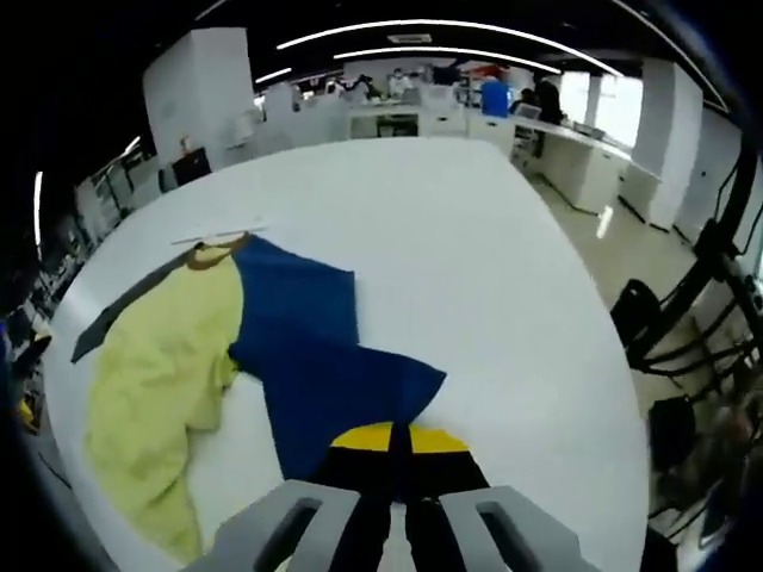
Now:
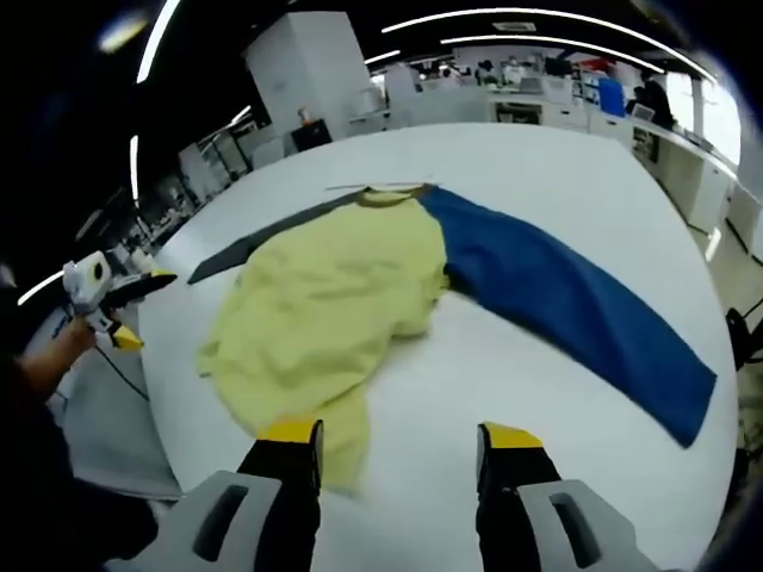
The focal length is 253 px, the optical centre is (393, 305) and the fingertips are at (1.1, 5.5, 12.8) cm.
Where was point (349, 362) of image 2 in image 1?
[165, 459]
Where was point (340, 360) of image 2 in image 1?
[159, 456]
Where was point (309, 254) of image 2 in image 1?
[143, 333]
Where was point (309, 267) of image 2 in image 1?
[141, 350]
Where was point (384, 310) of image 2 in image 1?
[184, 403]
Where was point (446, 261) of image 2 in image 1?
[236, 339]
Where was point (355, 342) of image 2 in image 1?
[164, 439]
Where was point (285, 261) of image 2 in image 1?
[127, 342]
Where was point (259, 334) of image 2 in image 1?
[111, 428]
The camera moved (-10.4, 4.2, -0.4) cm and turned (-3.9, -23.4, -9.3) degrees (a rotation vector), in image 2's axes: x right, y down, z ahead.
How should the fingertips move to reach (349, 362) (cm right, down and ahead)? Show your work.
Match in image 1: (165, 459)
Lens distortion: too large to triangulate
Depth ≈ 19.2 cm
Right of the camera ≈ -3.4 cm
Down from the camera ≈ 4.5 cm
From the fingertips = (right, down, depth) − fingertips = (-3.4, 4.5, 19.2) − (1.1, 5.5, 12.8) = (-4.5, -1.0, 6.4) cm
Would the fingertips close on that exact spot? no
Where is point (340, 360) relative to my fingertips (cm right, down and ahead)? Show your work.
Match in image 1: (159, 456)
Lens distortion: too large to triangulate
Depth ≈ 19.3 cm
Right of the camera ≈ -4.2 cm
Down from the camera ≈ 4.4 cm
From the fingertips = (right, down, depth) − fingertips = (-4.2, 4.4, 19.3) − (1.1, 5.5, 12.8) = (-5.3, -1.1, 6.5) cm
Would the fingertips close on that exact spot? no
